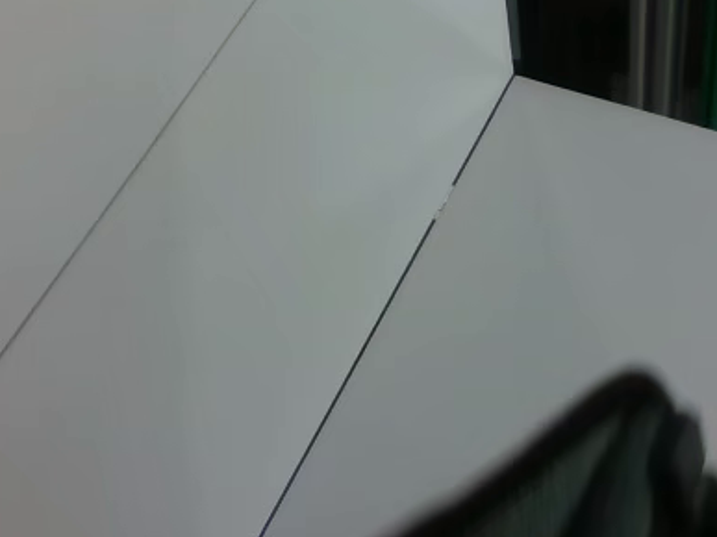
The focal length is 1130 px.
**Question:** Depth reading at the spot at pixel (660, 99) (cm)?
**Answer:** 296.5

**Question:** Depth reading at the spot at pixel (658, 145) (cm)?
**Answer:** 110.4

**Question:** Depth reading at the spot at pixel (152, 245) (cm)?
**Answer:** 67.0

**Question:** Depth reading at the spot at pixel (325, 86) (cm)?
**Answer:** 81.2

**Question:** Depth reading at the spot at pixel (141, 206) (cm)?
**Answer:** 64.9

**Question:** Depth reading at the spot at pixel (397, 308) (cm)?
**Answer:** 102.5

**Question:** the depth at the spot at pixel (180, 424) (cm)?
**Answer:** 75.5

